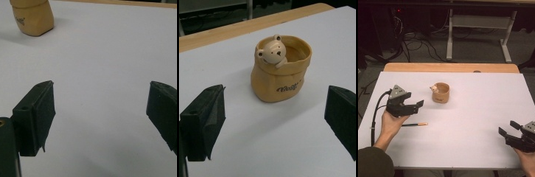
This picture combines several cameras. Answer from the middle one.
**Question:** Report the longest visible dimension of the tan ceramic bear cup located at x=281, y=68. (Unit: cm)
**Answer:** It measures roughly 10.4 cm.

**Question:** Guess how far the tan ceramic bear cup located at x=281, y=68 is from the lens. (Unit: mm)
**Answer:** It's about 202 mm away.

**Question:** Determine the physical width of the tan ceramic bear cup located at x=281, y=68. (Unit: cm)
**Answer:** Looks like 7.4 cm.

